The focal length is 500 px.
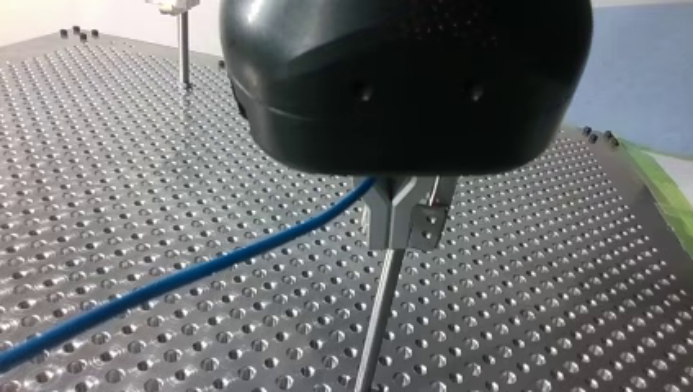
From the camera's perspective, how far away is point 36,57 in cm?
62.0

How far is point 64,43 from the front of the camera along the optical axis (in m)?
0.691

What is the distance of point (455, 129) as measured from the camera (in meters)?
0.087

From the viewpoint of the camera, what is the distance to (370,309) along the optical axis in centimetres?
31.3

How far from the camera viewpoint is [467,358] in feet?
0.950

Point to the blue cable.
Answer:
(189,273)

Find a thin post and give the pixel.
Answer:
(372, 326)

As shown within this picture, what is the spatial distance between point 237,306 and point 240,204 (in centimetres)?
12.3

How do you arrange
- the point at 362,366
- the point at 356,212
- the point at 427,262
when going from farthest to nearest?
the point at 356,212
the point at 427,262
the point at 362,366

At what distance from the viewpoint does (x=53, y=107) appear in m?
0.504

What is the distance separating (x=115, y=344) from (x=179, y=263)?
0.074 meters

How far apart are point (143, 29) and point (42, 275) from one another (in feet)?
1.937

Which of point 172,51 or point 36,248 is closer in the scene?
point 36,248

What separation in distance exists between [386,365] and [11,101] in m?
0.463

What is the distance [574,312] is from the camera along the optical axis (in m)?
0.343

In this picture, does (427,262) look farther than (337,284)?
Yes

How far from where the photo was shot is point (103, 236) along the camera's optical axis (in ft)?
1.105

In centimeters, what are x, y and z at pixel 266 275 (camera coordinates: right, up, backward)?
(-5.6, -4.2, -32.8)

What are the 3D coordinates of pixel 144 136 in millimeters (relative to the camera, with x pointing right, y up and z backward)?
(-199, 72, -477)
